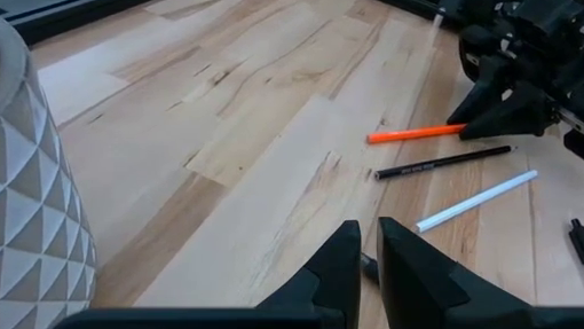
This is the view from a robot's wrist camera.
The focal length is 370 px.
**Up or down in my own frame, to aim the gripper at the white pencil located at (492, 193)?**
Down.

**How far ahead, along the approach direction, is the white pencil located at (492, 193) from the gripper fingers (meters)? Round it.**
0.19 meters.

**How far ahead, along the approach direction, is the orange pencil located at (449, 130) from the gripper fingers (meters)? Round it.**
0.26 meters.

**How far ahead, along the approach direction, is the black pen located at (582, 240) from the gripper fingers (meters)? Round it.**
0.16 meters.

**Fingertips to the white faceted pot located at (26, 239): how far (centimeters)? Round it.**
11 centimeters.

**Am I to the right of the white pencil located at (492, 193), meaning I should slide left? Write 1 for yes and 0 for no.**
0

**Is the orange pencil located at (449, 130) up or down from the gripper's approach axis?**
Down.

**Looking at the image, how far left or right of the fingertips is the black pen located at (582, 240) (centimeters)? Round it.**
Right 19 centimeters.

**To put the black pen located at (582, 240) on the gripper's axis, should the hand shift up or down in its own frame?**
Down.

